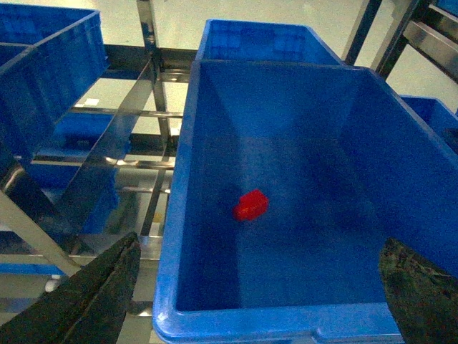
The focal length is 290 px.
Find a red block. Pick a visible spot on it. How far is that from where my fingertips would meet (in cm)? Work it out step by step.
Where the fingertips would meet: at (258, 243), depth ≈ 10.1 cm
Red block: at (250, 205), depth ≈ 46.4 cm
Forward = object depth − fingertip depth = 46.4 − 10.1 = 36.3 cm
Right of the fingertips ≈ 2.0 cm
Down from the fingertips ≈ 2.1 cm
Straight-line distance = √(forward² + right² + down²) = √(36.3² + 2.0² + 2.1²) = 36.4 cm
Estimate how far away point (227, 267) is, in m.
0.418
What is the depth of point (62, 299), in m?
0.068
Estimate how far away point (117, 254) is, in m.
0.084
